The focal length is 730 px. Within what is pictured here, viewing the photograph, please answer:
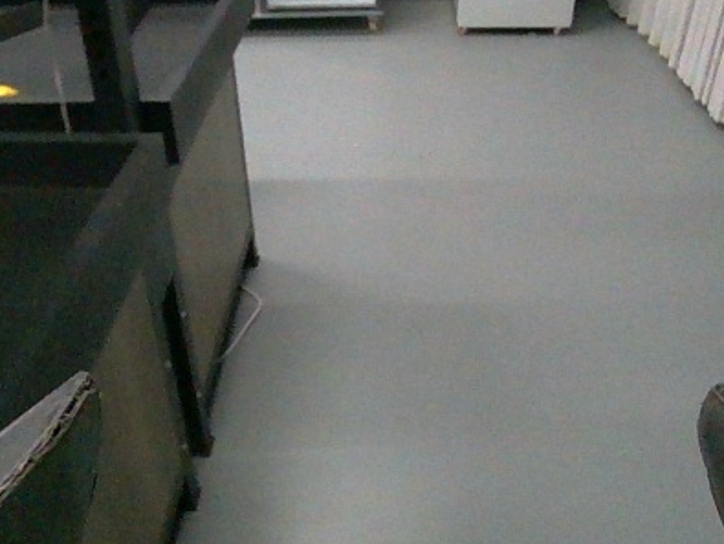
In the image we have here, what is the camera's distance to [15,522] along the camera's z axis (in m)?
0.08

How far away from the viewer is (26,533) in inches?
3.14

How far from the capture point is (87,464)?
9.4 cm

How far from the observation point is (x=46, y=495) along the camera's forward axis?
0.273ft

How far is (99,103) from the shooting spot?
0.96 m

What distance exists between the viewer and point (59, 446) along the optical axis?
0.278 feet
